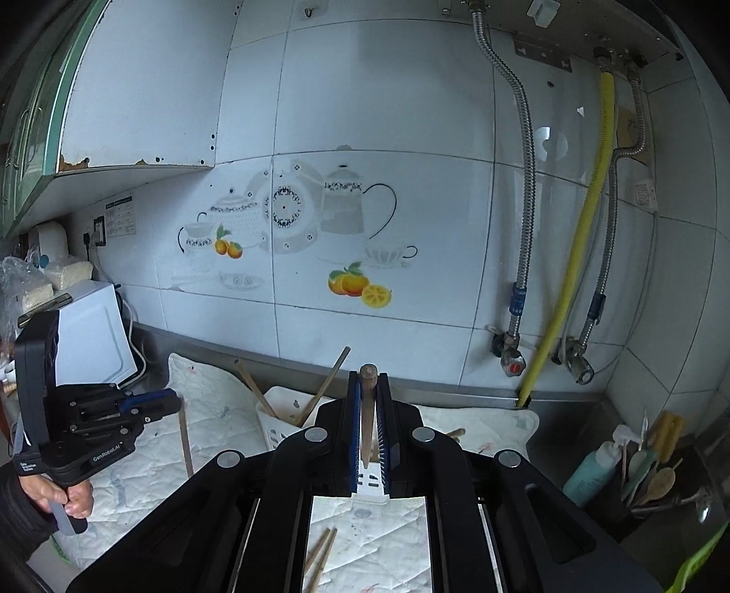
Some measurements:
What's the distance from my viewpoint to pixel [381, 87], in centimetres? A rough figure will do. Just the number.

31

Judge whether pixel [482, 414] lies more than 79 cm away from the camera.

no

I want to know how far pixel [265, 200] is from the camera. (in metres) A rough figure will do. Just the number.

0.41

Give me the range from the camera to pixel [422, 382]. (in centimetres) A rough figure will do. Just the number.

47

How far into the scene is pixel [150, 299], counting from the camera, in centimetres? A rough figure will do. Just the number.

55

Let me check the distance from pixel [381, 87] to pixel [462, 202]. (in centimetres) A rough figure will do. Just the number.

21

